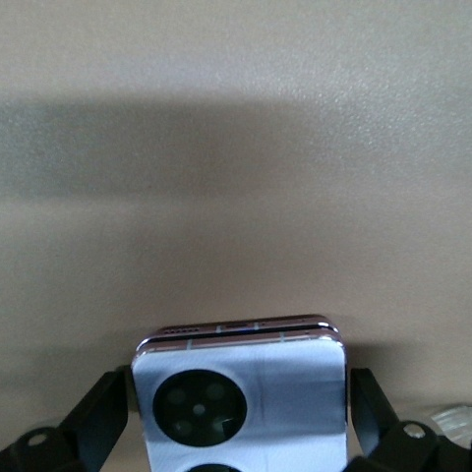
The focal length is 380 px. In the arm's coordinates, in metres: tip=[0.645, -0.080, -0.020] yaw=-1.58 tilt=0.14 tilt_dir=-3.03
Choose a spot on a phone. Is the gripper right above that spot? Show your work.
Phone: pixel (238, 395)
Spot straight below the gripper: (238, 376)
Error right in the image ≈ 0.001 m
Error up in the image ≈ 0.011 m (measured parallel to the ground, though from here the point appears below the landing spot)
Image right, in the arm's axes = (cos(yaw), sin(yaw)) = (cos(-1.58), sin(-1.58)) = (-0.009, -1.000)
Image up, in the arm's axes = (-sin(yaw), cos(yaw)) = (1.000, -0.009)
Move = error right × image right + error up × image up = 0.001 × (-0.009, -1.000) + 0.011 × (1.000, -0.009) = (0.011, -0.001) m
Goal = tip + move = (0.645, -0.080) + (0.011, -0.001) = (0.656, -0.081) m
Length of the move = √(0.011² + (-0.001)²) = 0.011 m
Lined up (within 0.02 m)? 0.011 < 0.02, so yes
